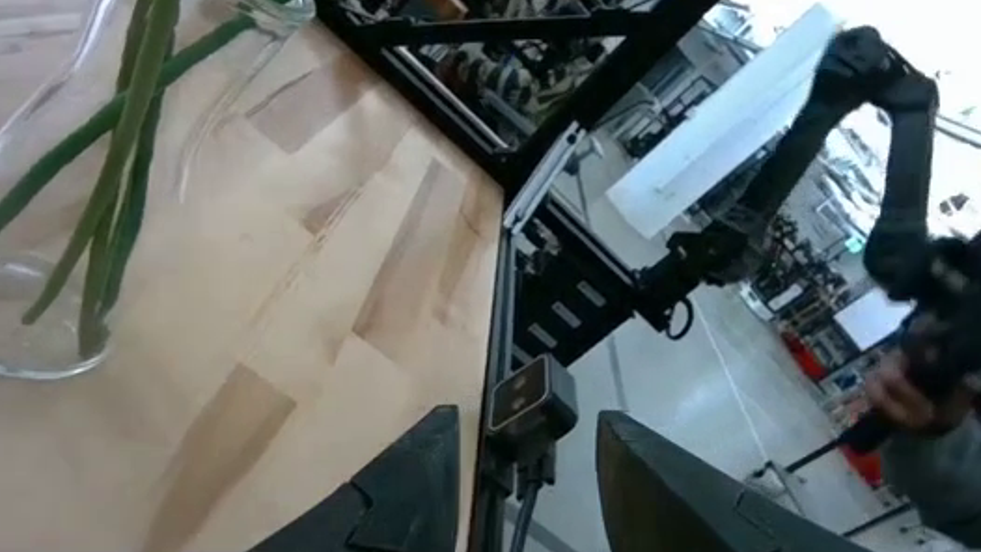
How far is the fingertip position from the vase? (in cm)
17.4
